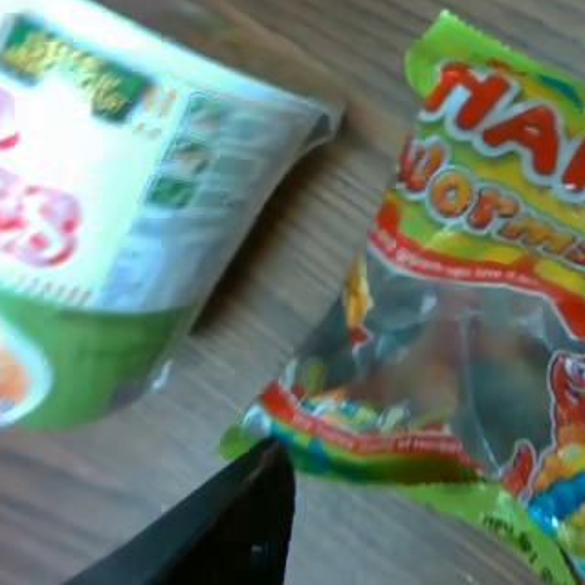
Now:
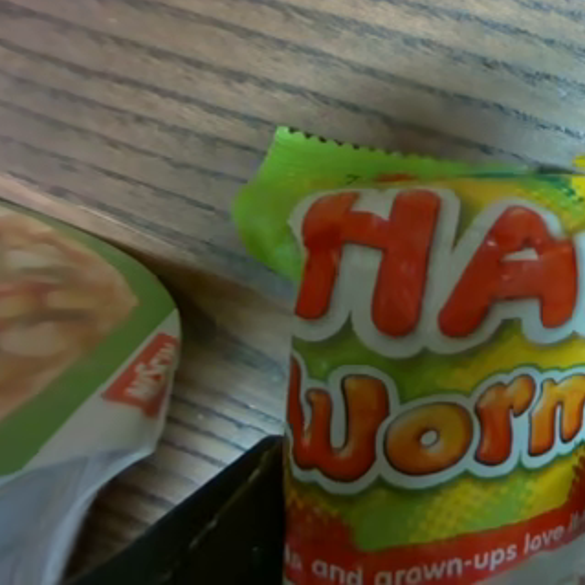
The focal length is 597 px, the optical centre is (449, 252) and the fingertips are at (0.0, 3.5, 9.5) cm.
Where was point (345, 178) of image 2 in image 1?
[471, 54]
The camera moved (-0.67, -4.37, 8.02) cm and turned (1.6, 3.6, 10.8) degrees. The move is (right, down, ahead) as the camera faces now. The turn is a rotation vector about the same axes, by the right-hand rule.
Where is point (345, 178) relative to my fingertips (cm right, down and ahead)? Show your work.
Match in image 1: (471, 54)
Lens distortion: small
Without the rotation = (471, 54) rotated by (-1.6, -3.6, -10.8) degrees = (398, 75)
Parallax in y = 75 − 178 = -103 px
Pixels from centre = 75 − 252 = -177 px
Depth = (focal length × move down − pixels from centre × move ahead) / parallax = (597 × (-4.37) − (-177) × 8.02) / (-103) = (-2608.89 − (-1419.54)) / (-103) = -1189.35 / (-103) = 11.5 cm
Right of the camera = (x − centre x) × depth / focal length = (345 − 449) × 11.5 / 597 = -2.0 cm
Down from the camera = (y − centre y) × depth / focal length = (178 − 252) × 11.5 / 597 = -1.4 cm
Offset = (right, down, depth) − fingertips = (-2.0, -1.4, 11.5) − (0.0, 3.5, 9.5) = (-2.0, -4.9, 2.0) cm
Between the fingers? no
